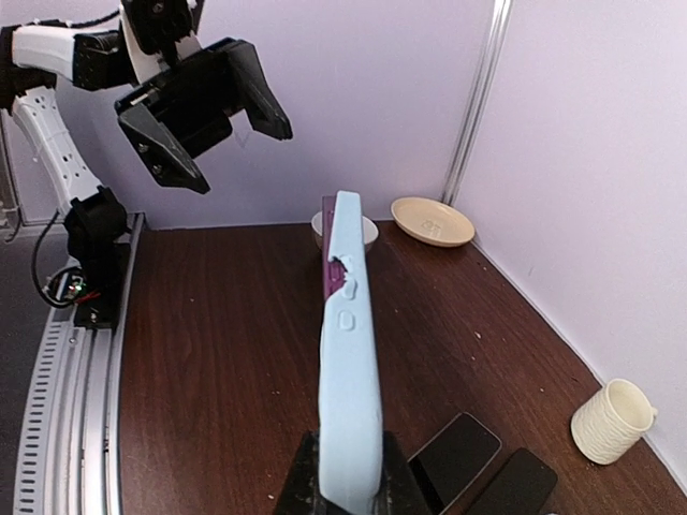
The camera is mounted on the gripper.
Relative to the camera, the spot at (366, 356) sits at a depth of 2.9 inches.
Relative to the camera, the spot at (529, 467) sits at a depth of 14.0 inches.
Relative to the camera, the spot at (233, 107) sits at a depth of 9.9 inches.
